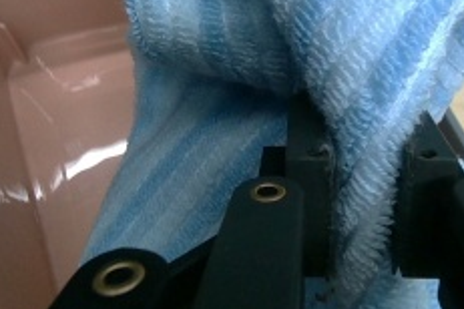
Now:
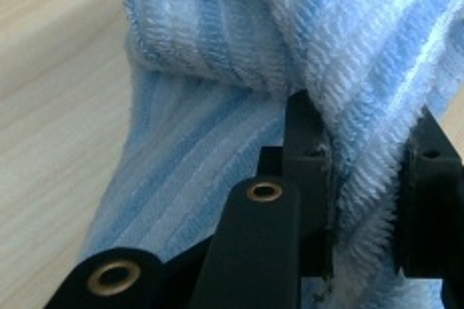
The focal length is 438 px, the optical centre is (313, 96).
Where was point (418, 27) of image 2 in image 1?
moved
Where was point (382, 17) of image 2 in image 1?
moved
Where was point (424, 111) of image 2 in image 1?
on the gripper
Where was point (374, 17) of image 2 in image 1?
moved
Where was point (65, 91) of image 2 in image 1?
out of view
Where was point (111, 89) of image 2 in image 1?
out of view
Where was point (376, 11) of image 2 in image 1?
moved
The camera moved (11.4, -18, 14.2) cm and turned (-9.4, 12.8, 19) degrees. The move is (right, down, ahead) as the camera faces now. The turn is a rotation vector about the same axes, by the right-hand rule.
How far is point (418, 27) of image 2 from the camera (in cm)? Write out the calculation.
Same point in image 1: it moved, so can't triangulate
Depth by eye ≈ 8.7 cm
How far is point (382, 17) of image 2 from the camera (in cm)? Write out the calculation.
Same point in image 1: it moved, so can't triangulate
Depth by eye ≈ 8.7 cm
